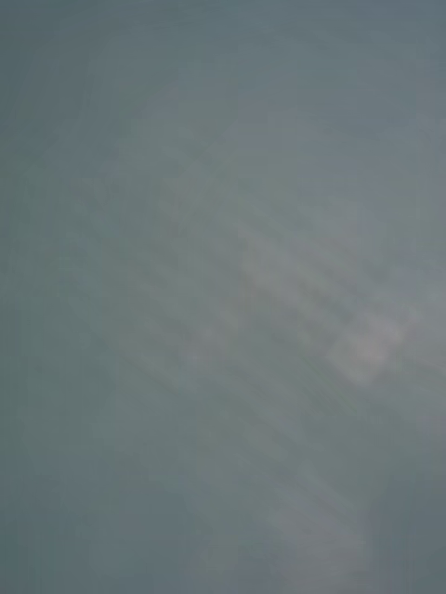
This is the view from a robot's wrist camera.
The distance from the camera to the point at (245, 56) is 8.0cm.
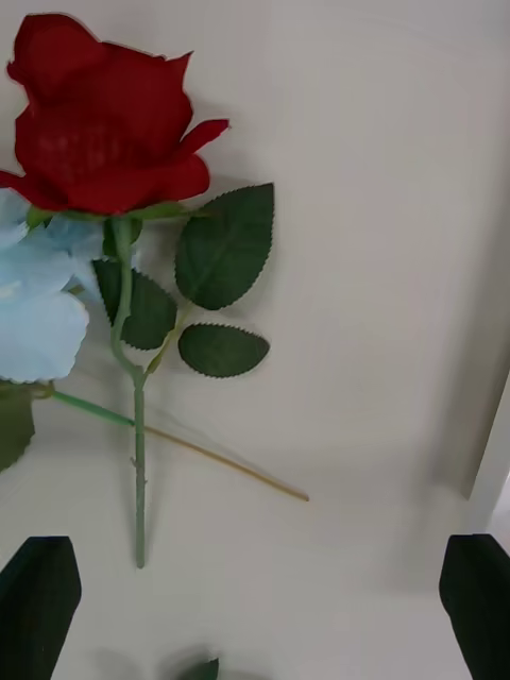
The distance from the camera to the point at (45, 174) is 15.0cm.
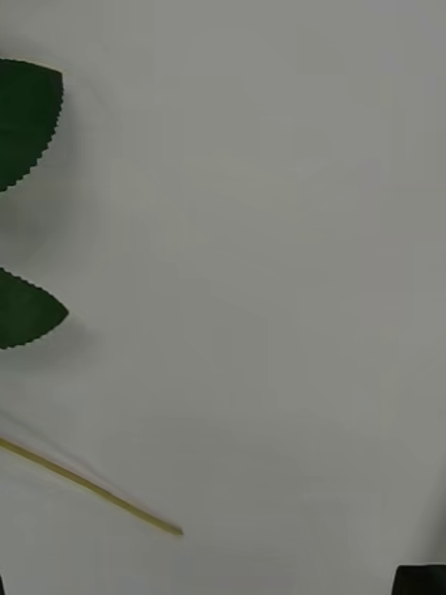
The distance from the camera to the point at (429, 389) is 27.1cm.
